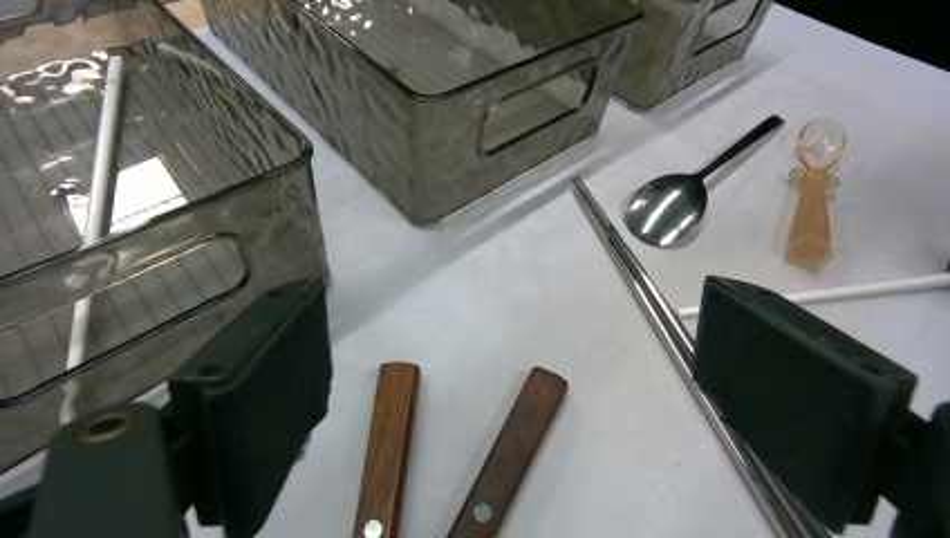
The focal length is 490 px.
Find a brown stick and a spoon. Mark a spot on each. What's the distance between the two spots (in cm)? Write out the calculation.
Brown stick: at (482, 512), depth ≈ 16.3 cm
Spoon: at (668, 202), depth ≈ 26.5 cm
Offset across the image ≈ 15.7 cm
Depth offset = 26.5 - 16.3 = 10.2 cm
Total distance = √(offset across the image² + depth offset²) = √(15.7² + 10.2²) = 18.7 cm
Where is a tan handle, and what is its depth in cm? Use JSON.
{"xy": [809, 252], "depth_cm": 25.2}
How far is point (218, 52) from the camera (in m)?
0.336
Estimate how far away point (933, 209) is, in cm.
30.0
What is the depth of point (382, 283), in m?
0.228
